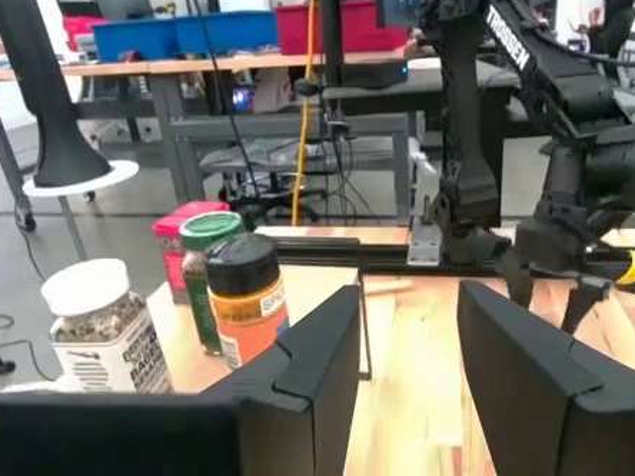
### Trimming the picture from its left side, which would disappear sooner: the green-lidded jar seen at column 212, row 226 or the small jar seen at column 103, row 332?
the small jar

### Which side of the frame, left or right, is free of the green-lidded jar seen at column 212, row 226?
right

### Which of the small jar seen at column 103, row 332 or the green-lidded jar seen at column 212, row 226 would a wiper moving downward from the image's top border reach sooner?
the green-lidded jar

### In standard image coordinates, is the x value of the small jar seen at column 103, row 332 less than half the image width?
yes

